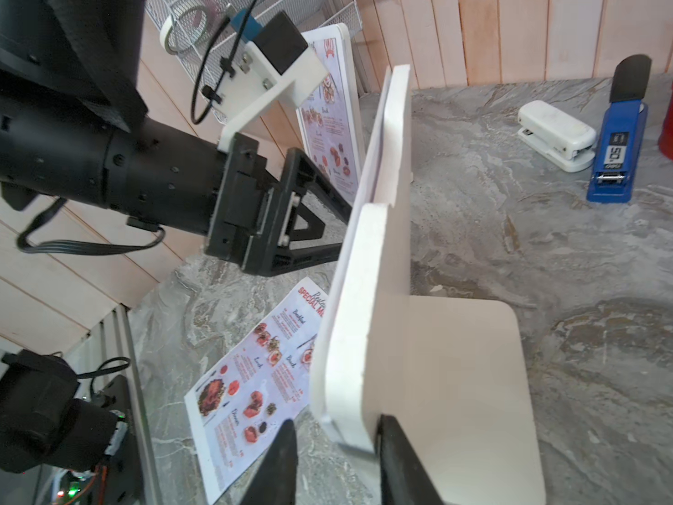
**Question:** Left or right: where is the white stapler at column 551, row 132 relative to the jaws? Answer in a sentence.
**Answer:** For alignment with the white stapler at column 551, row 132, the direction of travel is right.

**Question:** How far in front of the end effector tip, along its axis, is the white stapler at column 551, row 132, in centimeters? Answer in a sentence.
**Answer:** The gripper's remaining advance to be level with the white stapler at column 551, row 132 is 30 centimeters.

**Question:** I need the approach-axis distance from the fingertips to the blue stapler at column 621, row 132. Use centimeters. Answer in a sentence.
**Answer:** Measured along the approach axis, the fingertips are short of the blue stapler at column 621, row 132 by 25 centimeters.

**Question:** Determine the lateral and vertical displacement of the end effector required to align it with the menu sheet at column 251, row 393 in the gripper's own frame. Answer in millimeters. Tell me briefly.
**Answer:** Go 104 millimeters to the left and 190 millimeters down.

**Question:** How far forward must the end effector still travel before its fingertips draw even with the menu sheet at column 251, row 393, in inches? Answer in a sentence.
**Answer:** Projected onto the approach axis, the distance from the fingertips to the menu sheet at column 251, row 393 comes to 7 inches.

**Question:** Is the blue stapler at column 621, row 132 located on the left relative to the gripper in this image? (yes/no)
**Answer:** No

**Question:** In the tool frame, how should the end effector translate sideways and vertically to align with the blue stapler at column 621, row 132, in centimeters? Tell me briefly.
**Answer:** You'd move 26 centimeters to the right and 6 centimeters up.

